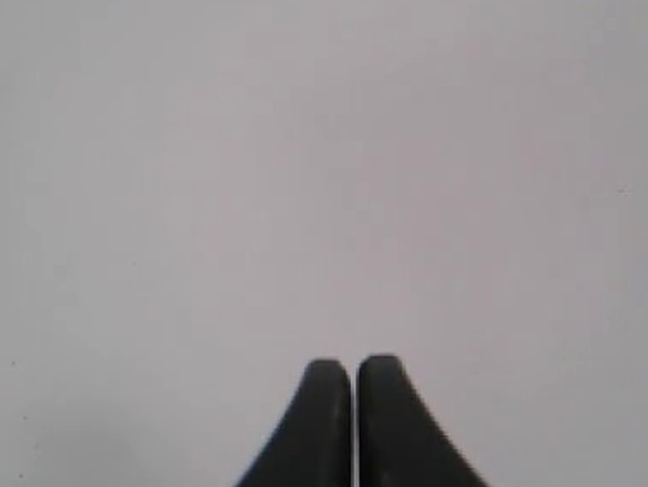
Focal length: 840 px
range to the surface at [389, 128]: 49.8 cm.
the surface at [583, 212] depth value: 47.0 cm.
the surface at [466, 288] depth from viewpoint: 48.2 cm.
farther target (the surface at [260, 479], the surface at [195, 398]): The surface at [195, 398].
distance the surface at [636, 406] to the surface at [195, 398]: 25.5 cm.
